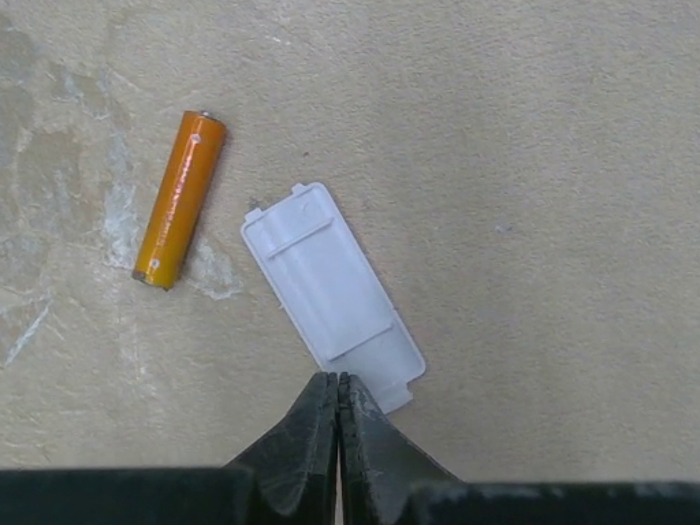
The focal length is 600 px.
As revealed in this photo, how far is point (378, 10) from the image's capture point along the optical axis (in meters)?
0.143

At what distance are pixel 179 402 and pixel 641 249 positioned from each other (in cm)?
12.5

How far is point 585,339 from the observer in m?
0.152

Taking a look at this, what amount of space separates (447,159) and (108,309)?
95 mm

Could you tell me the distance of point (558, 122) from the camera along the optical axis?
14.6cm

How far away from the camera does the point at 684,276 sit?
5.92 inches

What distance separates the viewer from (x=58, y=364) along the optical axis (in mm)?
155

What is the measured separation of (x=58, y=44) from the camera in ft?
0.476

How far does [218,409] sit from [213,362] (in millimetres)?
13

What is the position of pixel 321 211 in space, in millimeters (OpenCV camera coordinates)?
(-7, -13, 147)

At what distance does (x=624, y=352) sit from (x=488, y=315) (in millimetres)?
37

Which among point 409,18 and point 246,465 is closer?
point 246,465

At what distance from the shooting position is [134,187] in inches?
5.86

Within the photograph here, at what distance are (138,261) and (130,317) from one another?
1.6cm

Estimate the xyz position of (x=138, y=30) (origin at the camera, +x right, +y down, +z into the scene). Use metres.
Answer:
(-0.051, -0.056, 0.144)

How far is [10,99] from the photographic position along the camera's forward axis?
0.147m

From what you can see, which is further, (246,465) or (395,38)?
(395,38)

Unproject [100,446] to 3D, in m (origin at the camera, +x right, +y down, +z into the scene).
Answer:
(-0.067, 0.050, 0.157)

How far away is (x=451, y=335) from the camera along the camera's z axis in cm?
15.3

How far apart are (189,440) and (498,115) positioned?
0.379ft

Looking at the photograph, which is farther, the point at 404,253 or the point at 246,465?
the point at 404,253
